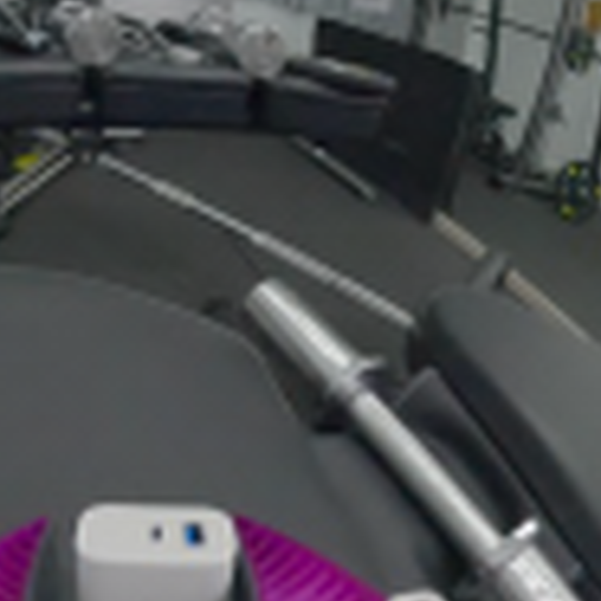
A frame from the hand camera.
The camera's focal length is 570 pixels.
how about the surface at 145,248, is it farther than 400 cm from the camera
no
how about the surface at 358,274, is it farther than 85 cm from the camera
yes
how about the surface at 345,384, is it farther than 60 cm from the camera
no
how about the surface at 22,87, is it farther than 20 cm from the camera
yes
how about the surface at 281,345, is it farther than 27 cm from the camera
yes
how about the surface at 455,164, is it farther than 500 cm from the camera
no
